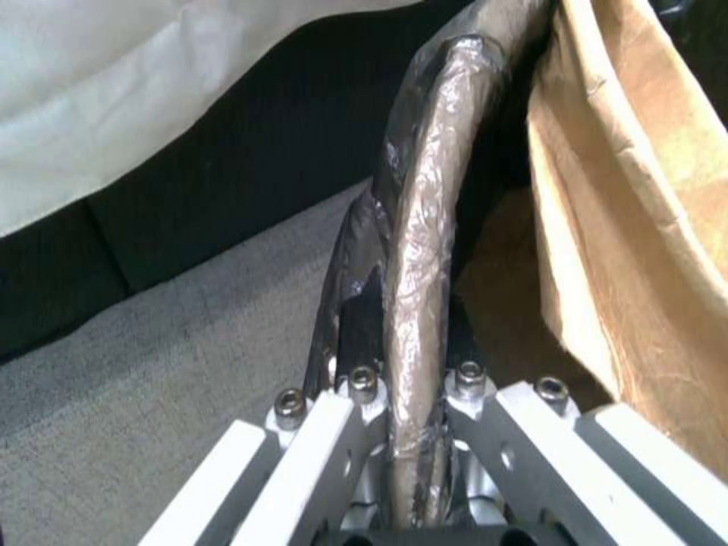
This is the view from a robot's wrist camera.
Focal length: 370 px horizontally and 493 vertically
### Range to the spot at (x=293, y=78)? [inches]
About 8.2in

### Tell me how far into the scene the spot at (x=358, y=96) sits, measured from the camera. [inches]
About 9.7in

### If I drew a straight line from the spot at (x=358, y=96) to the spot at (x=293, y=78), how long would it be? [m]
About 0.051m

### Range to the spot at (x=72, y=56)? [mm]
About 117mm

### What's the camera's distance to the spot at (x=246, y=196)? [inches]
About 9.1in

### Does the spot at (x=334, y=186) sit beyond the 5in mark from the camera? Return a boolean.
True

